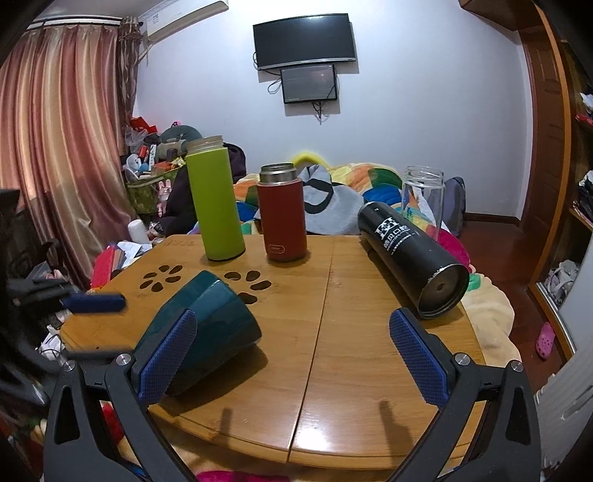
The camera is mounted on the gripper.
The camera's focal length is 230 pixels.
Say the depth of the spot at pixel (x=406, y=75). (in inches) Answer in JSON.

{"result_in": 46.7}

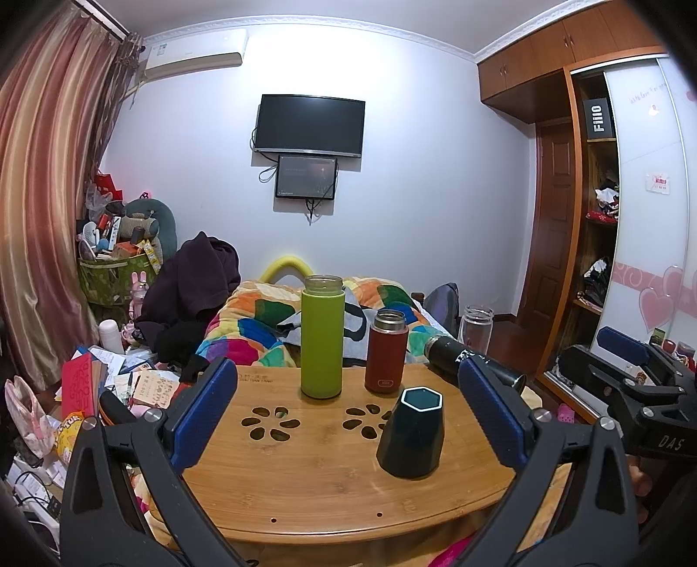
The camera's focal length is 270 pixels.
Say the depth of the spot at pixel (x=174, y=90). (in inches) Answer in JSON.

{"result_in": 52.6}

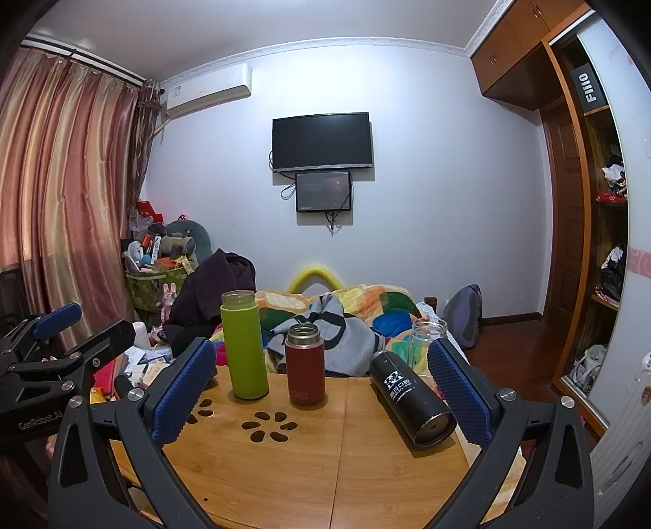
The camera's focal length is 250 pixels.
Say the depth of the spot at pixel (x=344, y=149). (in inches) Answer in JSON.

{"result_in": 65.8}

